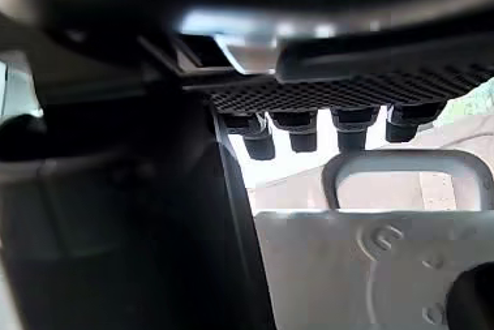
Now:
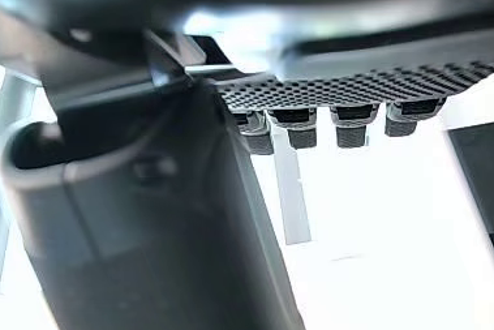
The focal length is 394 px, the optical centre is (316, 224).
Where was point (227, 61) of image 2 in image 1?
on the gripper
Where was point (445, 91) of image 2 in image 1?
on the gripper
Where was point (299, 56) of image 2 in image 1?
on the gripper
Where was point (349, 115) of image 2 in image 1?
on the gripper
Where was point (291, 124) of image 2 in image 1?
on the gripper
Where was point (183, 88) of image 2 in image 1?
on the gripper
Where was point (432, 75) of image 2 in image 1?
on the gripper
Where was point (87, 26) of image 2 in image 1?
on the gripper
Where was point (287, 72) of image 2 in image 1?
on the gripper
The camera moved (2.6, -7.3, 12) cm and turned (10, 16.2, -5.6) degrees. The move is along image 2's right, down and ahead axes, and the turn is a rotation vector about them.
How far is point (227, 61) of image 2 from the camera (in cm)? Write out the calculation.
Same point in image 1: it moves with the camera, so can't triangulate
Estimated depth ≈ 7.8 cm
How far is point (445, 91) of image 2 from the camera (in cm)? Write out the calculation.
Same point in image 1: it moves with the camera, so can't triangulate
Estimated depth ≈ 9.1 cm
